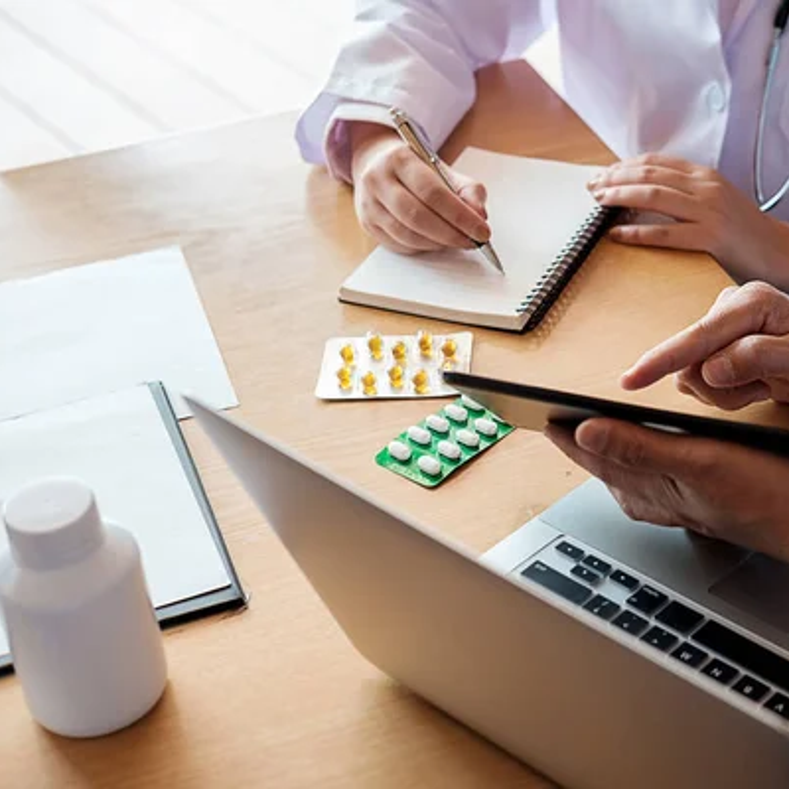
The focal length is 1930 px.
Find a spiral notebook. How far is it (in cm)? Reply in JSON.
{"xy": [519, 239], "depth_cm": 120.0}
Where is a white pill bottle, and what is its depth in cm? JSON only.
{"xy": [77, 612], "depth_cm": 86.3}
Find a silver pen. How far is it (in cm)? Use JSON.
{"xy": [436, 166], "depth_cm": 121.3}
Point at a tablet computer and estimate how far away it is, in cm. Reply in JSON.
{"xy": [588, 407], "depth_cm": 94.1}
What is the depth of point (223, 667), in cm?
94.9
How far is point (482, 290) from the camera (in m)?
1.155
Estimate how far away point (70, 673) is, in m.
0.887
